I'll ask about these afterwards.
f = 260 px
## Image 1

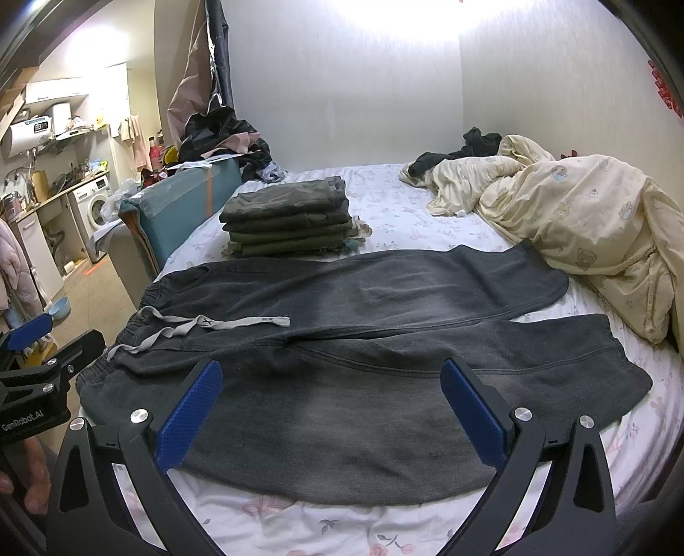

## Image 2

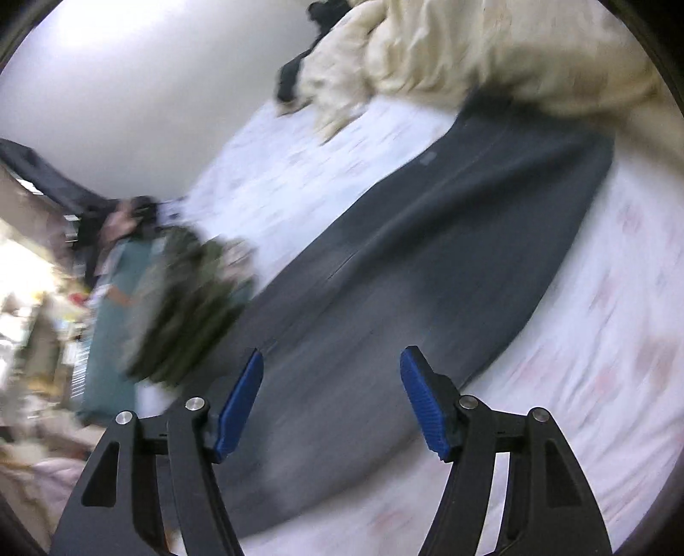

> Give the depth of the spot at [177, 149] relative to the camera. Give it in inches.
~43.7 inches.
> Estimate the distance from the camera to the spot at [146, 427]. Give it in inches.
~2.4 inches.
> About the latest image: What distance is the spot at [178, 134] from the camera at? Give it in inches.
~42.0 inches.
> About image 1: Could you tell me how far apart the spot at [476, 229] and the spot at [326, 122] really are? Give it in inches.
~49.2 inches.
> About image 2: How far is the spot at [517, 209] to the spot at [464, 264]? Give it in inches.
~3.1 inches.
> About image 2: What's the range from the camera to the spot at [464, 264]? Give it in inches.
~8.2 inches.
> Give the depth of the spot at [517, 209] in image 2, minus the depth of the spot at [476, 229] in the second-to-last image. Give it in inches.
-19.3 inches.
